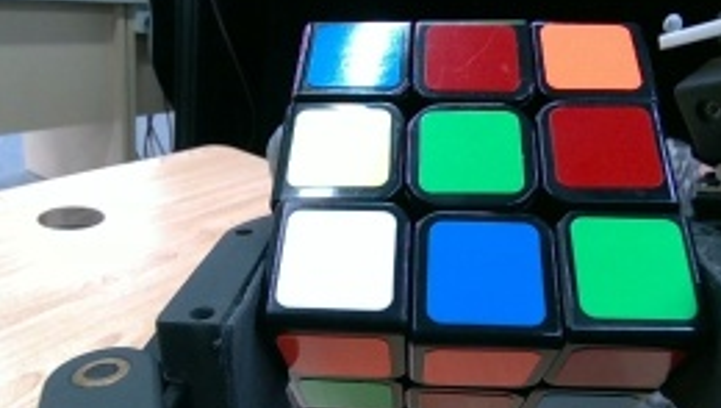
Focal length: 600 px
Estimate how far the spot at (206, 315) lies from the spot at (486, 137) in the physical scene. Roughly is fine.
~5 centimetres
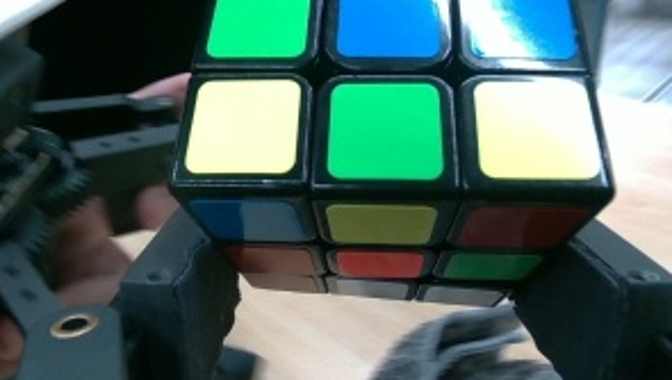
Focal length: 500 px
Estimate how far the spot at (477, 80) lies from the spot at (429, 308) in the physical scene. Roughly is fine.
~25 centimetres
